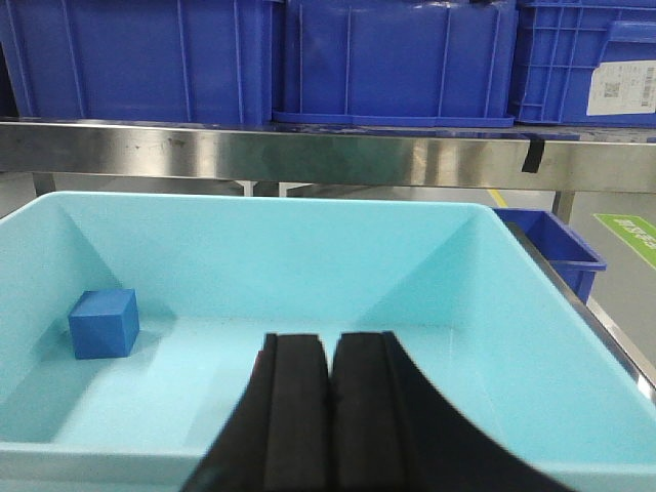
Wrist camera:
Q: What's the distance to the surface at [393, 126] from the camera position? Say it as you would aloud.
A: Twenty-nine inches.
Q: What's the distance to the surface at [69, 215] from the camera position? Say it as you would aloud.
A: Fifteen inches.
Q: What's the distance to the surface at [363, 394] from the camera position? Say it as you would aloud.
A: Three inches.
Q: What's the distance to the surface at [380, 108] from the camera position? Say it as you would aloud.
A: Thirty inches.
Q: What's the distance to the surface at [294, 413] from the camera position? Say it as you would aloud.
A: Three inches.
